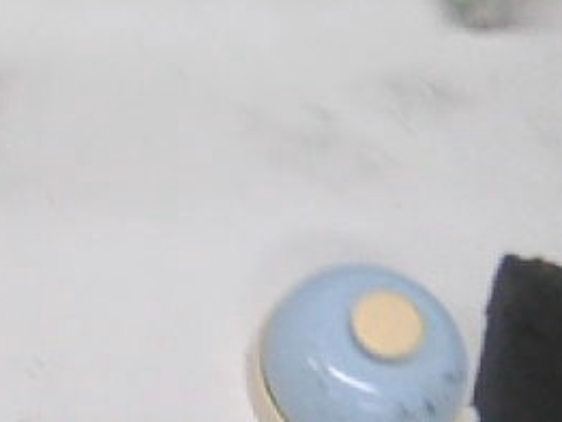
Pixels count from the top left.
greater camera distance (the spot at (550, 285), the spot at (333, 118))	the spot at (333, 118)
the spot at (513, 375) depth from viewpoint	0.104 metres
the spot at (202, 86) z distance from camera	0.393 metres
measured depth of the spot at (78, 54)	0.388 metres
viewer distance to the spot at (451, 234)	0.378 metres
